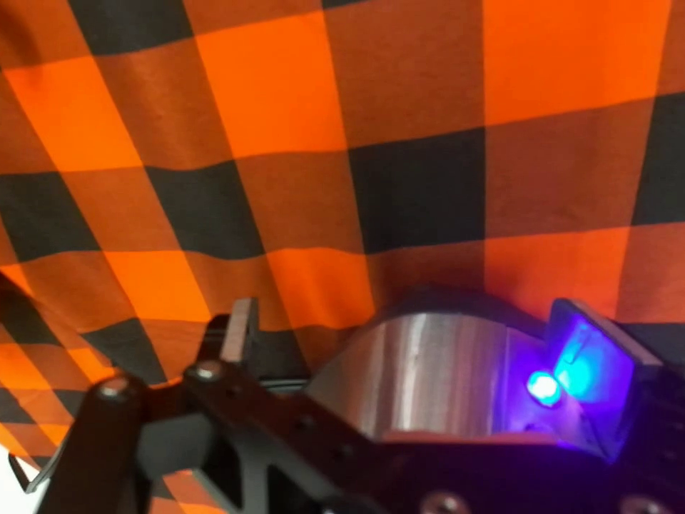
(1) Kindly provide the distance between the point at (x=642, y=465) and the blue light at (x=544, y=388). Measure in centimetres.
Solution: 7.7 centimetres
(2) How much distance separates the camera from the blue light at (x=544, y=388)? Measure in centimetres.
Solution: 16.2 centimetres
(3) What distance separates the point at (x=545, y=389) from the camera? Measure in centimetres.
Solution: 16.1 centimetres
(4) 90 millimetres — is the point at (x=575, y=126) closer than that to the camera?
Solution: Nope
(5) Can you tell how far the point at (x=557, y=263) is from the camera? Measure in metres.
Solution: 0.181 metres
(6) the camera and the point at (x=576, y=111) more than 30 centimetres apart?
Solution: Nope
